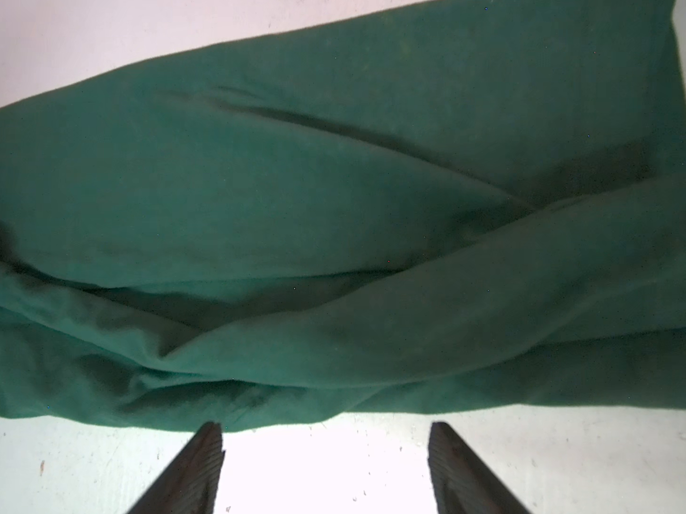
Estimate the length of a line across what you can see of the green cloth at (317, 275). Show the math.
Physical span ≈ 20.6 cm
Endpoints: (306, 29), (324, 418)
Span in pixels = √((324 - 306)² + (418 - 29)²) = 389 px
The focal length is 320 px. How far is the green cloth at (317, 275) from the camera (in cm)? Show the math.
Depth = focal length · physical span / span in pixels = 320 · 20.6 / 389 = 16.9 cm
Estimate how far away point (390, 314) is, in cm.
13.5
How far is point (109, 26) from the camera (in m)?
0.244
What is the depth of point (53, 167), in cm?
23.8
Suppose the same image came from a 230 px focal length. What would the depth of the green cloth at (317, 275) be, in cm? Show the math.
Depth = focal length · physical span / span in pixels = 230 · 20.6 / 389 = 12.2 cm
